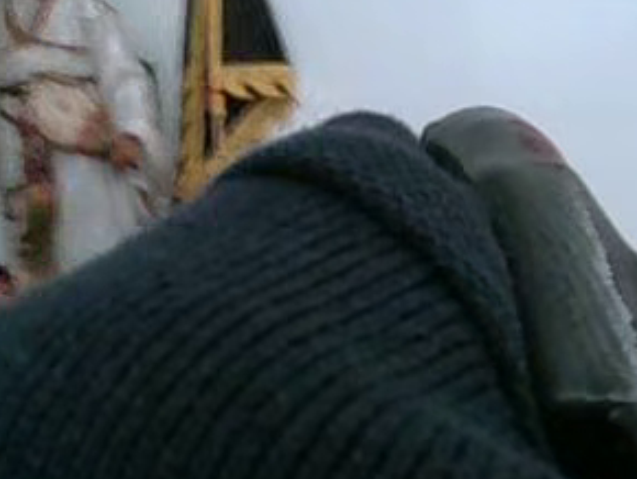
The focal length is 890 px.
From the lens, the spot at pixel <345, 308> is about 67 millimeters away.
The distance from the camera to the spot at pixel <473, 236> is 69 millimeters.
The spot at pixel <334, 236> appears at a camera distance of 66 millimeters.
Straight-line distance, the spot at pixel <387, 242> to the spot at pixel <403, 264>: 2 millimeters.
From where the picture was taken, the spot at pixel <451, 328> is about 70 millimeters away.
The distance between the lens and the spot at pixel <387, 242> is 66 millimeters.
